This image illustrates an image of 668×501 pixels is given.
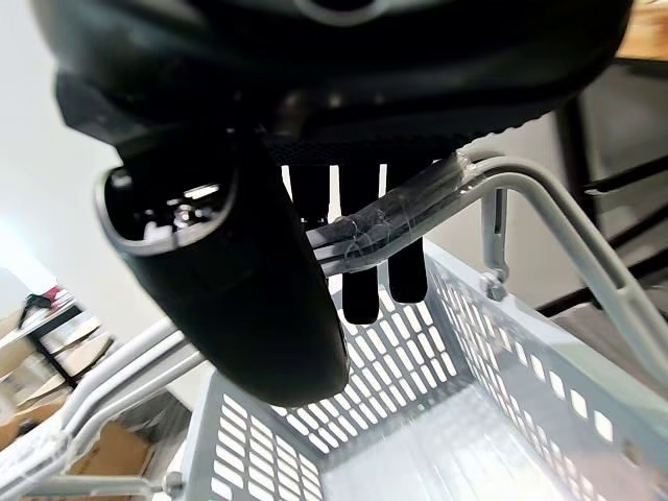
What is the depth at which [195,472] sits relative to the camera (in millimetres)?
231

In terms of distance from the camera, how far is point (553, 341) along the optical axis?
0.169m

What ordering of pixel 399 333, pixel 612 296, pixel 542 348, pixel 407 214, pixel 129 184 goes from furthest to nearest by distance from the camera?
pixel 399 333, pixel 542 348, pixel 612 296, pixel 407 214, pixel 129 184

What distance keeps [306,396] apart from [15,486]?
7.03 inches

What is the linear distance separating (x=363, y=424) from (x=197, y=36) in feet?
1.390

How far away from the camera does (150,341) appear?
119mm

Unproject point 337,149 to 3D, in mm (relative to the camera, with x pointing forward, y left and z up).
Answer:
(68, -1, 24)

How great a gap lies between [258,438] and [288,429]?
2.42 inches

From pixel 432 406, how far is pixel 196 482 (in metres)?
0.268

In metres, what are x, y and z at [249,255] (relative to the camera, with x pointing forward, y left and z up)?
(0.055, 0.015, 0.001)

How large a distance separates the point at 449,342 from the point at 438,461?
13.0 cm

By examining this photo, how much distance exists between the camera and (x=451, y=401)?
0.378 metres

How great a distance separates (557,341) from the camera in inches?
6.62

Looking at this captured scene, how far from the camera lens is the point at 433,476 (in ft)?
1.138

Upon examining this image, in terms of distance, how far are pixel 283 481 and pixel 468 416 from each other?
0.213 metres

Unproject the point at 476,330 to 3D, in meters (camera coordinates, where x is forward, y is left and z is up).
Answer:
(0.281, -0.128, -0.062)

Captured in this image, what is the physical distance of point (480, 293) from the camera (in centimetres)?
22.9

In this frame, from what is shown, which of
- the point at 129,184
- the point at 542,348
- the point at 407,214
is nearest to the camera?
the point at 129,184

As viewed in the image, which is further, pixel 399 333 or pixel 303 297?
pixel 399 333

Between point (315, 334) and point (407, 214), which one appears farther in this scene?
point (407, 214)

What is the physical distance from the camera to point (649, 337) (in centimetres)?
11.5

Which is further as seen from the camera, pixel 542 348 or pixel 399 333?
pixel 399 333

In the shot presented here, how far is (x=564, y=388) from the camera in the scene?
0.177 metres
